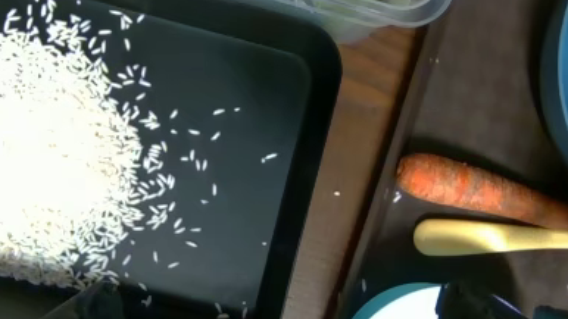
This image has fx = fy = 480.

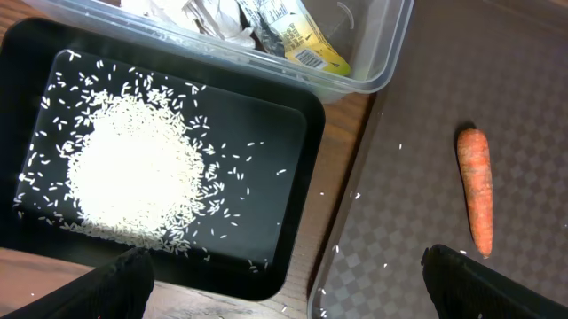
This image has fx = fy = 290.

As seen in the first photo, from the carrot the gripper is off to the left.
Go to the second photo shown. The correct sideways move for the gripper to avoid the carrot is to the left.
